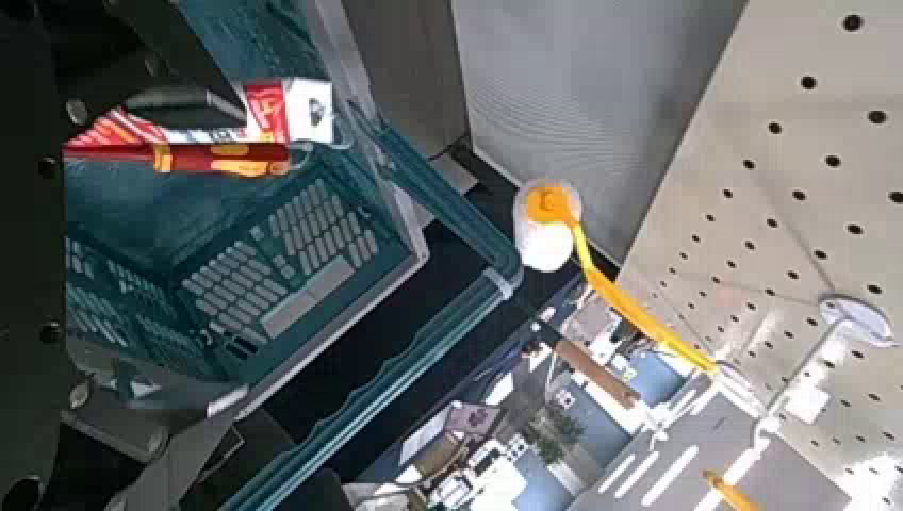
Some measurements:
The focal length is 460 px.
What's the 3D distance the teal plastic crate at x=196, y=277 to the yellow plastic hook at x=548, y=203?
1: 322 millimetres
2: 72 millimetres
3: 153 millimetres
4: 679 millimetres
1: 322 millimetres
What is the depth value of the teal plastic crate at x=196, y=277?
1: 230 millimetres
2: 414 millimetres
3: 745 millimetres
2: 414 millimetres
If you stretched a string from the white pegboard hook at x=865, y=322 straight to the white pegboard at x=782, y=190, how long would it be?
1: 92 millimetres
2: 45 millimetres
1: 92 millimetres
